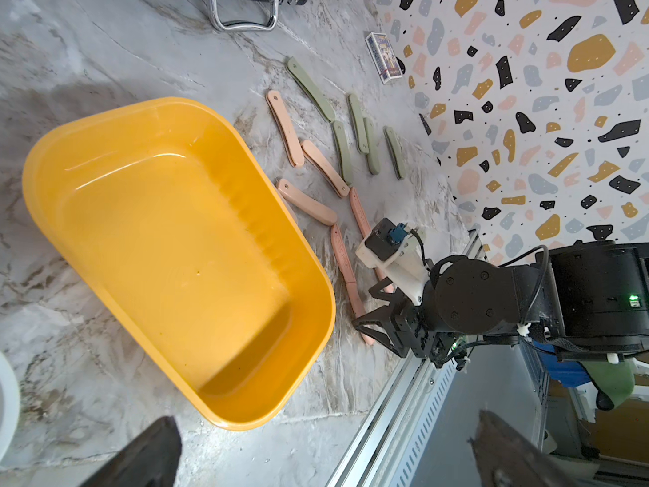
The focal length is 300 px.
Q1. For my depth test, please say which of point 202,170 and point 417,14 is the farther object.
A1. point 417,14

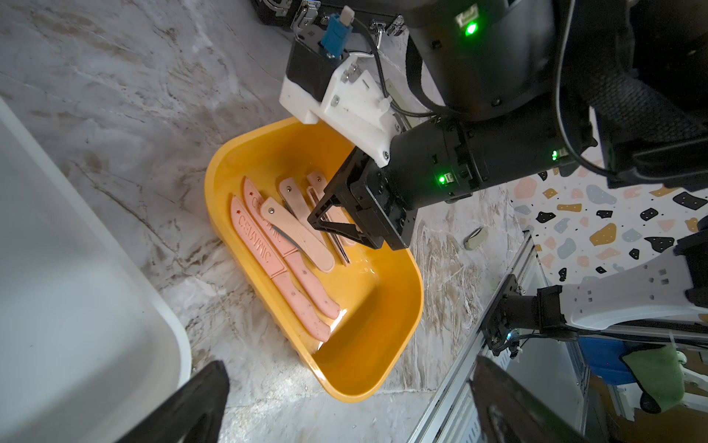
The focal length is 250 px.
Q2. For my depth test, please say which of point 612,48 and point 311,245 is the farther object.
A2. point 311,245

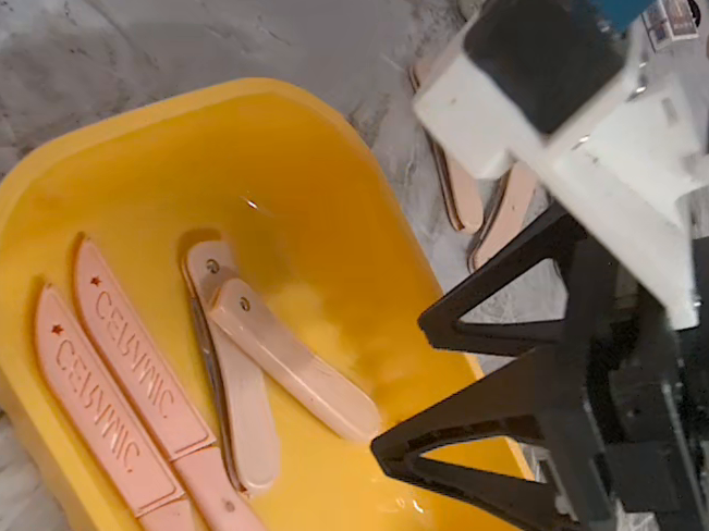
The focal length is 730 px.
Q3. For my depth test, please say which of point 160,212 and point 601,158 is the farther object.
A3. point 160,212

